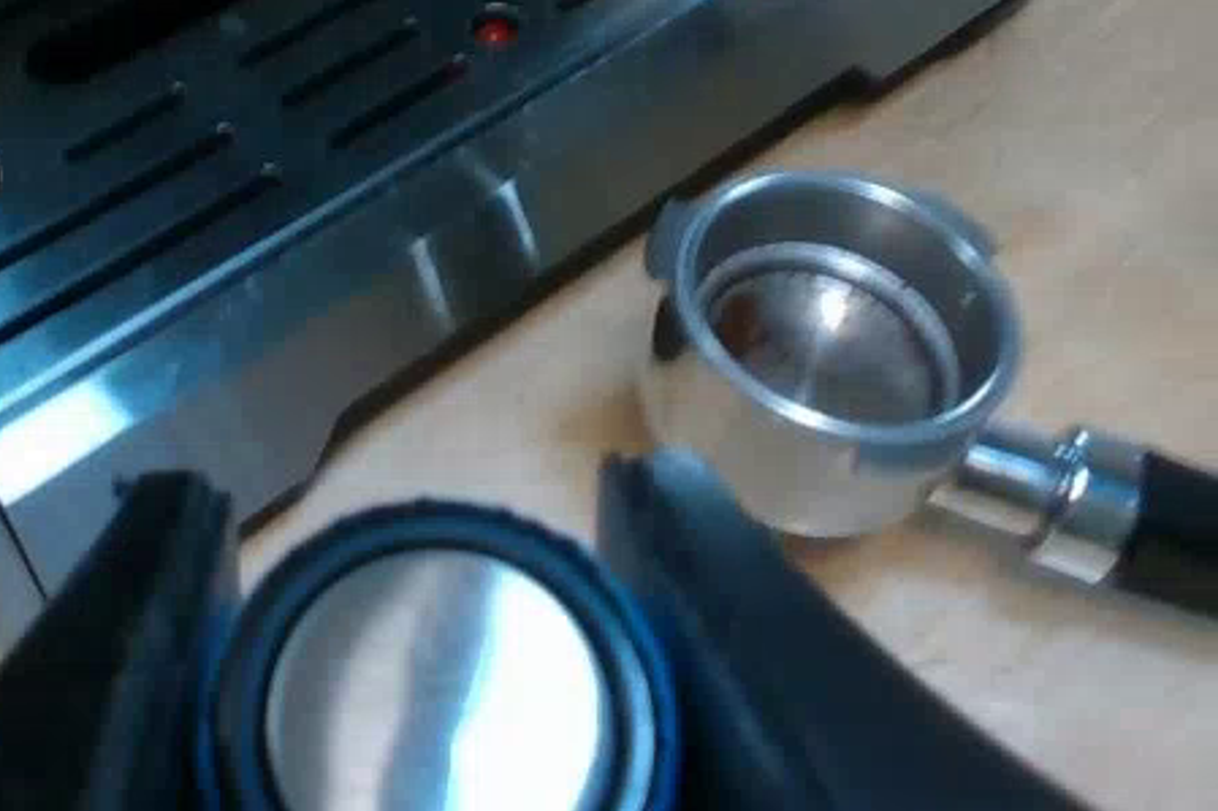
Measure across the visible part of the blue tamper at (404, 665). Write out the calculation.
Real span ≈ 2.4 cm
Endpoints: (223, 665), (665, 665)
Span in pixels = 665 − 223 = 442 px
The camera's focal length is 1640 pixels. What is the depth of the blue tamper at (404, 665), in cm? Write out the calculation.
Depth = focal length × real span / span in pixels = 1640 × 2.4 / 442 = 8.9 cm
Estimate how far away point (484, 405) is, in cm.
35.0
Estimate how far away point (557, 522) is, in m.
0.330
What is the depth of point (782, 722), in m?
0.080
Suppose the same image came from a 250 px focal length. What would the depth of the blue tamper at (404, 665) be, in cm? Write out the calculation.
Depth = focal length × real span / span in pixels = 250 × 2.4 / 442 = 1.4 cm
